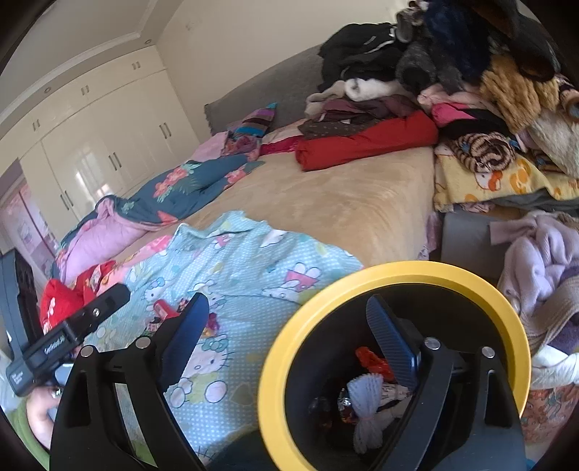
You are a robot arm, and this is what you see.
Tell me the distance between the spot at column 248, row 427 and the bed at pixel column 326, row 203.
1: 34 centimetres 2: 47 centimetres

2

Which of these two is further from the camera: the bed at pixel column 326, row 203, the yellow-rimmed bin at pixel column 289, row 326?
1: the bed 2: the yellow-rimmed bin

1

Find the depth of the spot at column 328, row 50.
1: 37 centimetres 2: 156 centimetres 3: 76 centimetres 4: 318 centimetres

3

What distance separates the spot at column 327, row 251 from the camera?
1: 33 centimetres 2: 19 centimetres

1

